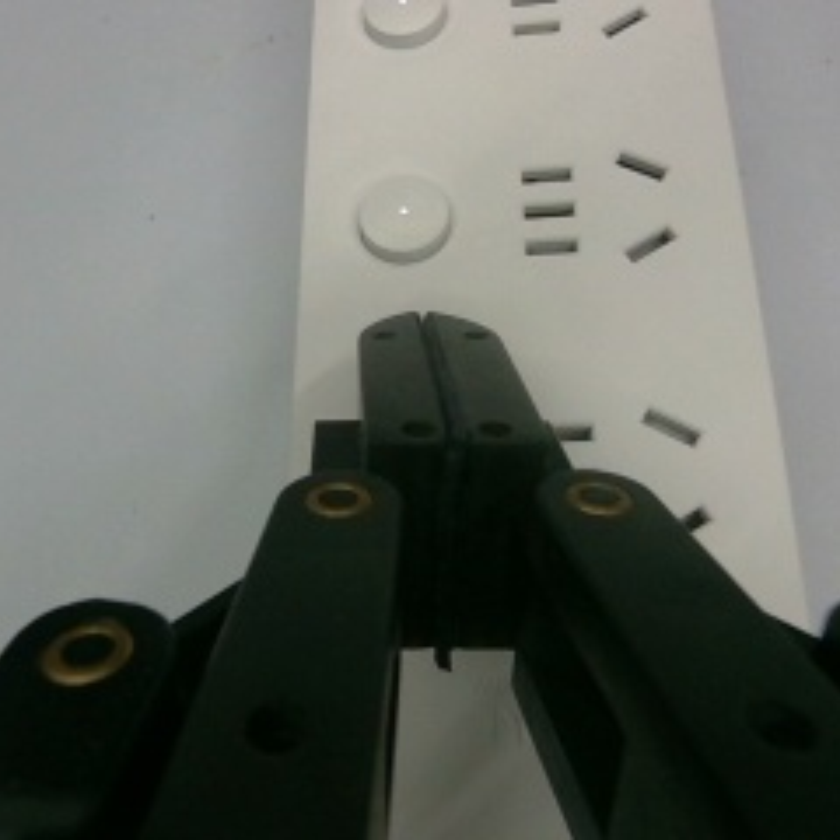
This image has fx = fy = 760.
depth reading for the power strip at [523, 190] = 5 inches
